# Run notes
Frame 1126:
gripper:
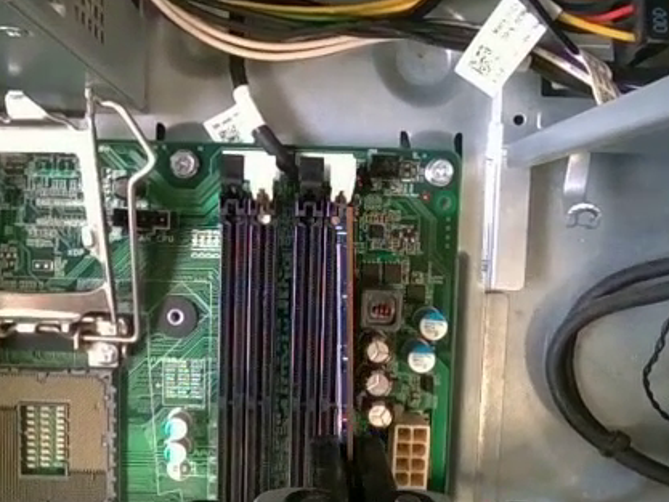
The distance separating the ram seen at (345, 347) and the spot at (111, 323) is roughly 6.5 centimetres.
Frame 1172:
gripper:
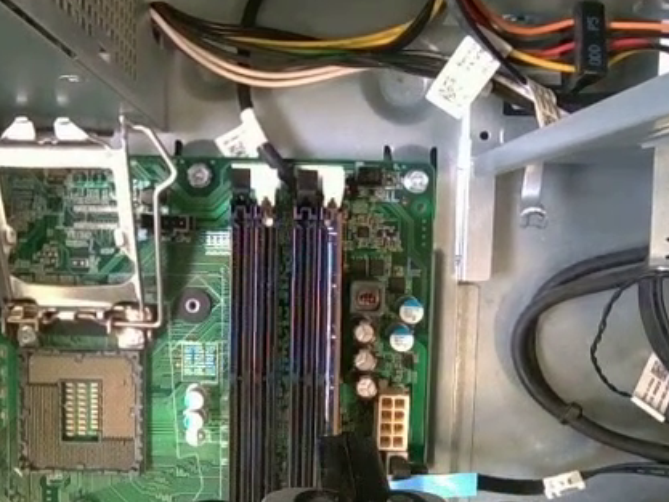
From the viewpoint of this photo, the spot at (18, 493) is 20.9 centimetres away.
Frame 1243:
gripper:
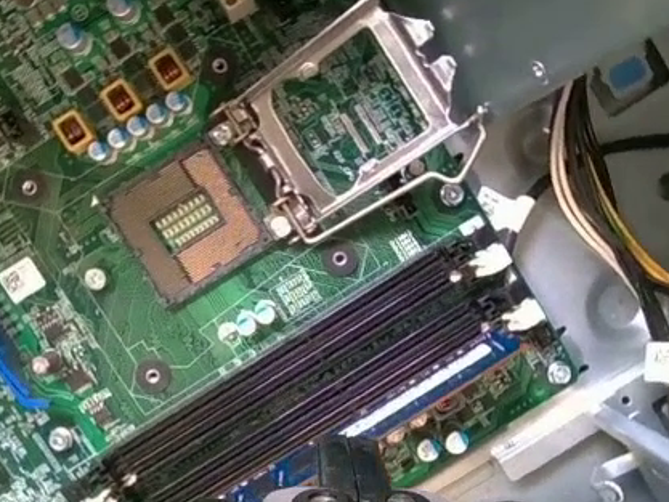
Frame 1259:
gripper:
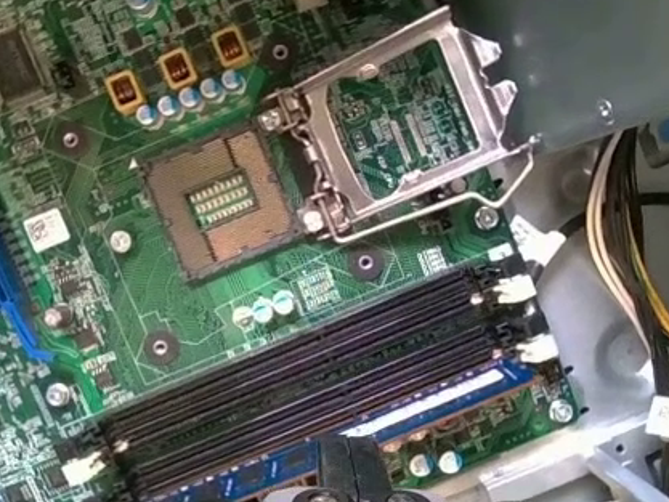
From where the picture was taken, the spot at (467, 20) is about 20.6 centimetres away.
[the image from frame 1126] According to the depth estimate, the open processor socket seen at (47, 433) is 17.7 centimetres from the camera.
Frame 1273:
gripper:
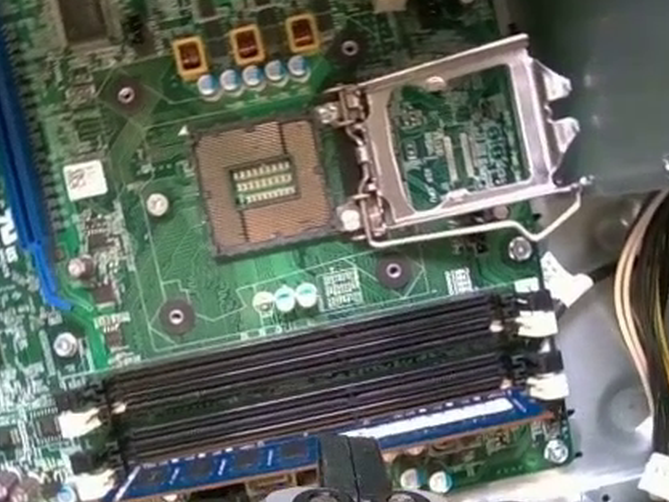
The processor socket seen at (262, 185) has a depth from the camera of 21.2 centimetres.
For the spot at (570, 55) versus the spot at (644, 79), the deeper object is the spot at (570, 55).
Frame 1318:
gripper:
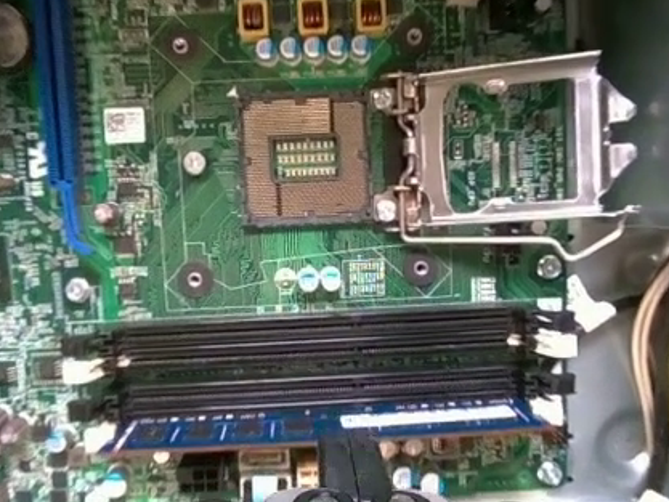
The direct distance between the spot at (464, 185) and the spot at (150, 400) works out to 12.6 centimetres.
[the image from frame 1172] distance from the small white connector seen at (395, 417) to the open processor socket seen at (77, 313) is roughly 11.0 centimetres
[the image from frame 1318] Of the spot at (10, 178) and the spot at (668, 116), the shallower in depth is the spot at (668, 116).
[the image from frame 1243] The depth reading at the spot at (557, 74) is 14.4 centimetres.
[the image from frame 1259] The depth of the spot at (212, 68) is 21.0 centimetres.
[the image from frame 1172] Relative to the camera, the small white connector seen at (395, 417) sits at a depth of 20.9 centimetres.
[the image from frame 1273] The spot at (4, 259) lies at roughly 20.7 centimetres from the camera.
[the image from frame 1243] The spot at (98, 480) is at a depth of 19.4 centimetres.
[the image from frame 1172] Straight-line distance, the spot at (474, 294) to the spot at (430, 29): 9.3 centimetres.
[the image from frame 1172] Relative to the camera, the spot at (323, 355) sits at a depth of 20.8 centimetres.
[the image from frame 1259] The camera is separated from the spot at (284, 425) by 20.9 centimetres.
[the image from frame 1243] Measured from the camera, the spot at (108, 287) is 21.0 centimetres away.
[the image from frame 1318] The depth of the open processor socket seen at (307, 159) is 20.8 centimetres.
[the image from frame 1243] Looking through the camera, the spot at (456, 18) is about 17.2 centimetres away.
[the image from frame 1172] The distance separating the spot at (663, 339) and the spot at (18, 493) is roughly 22.2 centimetres.
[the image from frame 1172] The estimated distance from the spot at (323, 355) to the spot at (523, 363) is 7.4 centimetres.
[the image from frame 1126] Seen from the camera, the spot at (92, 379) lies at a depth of 17.6 centimetres.
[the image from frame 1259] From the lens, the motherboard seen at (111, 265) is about 21.0 centimetres away.
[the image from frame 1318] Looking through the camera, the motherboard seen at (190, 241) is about 20.8 centimetres away.
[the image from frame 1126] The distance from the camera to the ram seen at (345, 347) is 17.1 centimetres.
